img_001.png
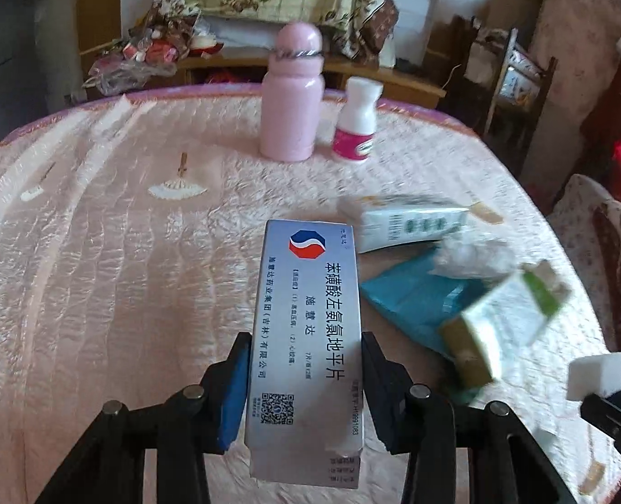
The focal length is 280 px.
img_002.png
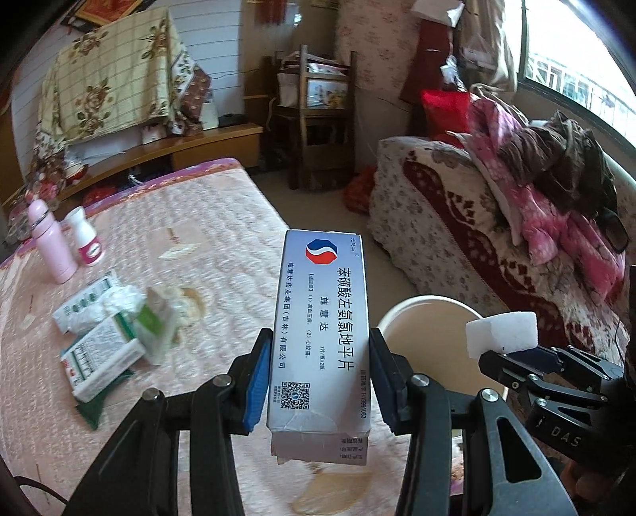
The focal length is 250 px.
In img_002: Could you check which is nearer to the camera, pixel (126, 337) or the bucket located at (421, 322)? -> Pixel (126, 337)
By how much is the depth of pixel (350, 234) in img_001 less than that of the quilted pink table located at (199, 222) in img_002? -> 10.4 inches
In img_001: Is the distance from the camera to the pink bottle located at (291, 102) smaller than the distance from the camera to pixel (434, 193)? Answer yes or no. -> Yes
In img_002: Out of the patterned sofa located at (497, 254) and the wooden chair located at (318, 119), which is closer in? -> The patterned sofa
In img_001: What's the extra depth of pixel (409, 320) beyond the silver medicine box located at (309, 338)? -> 2.8 inches
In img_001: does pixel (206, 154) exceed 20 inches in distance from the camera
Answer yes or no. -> No
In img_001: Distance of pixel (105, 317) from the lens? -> 6.6 inches
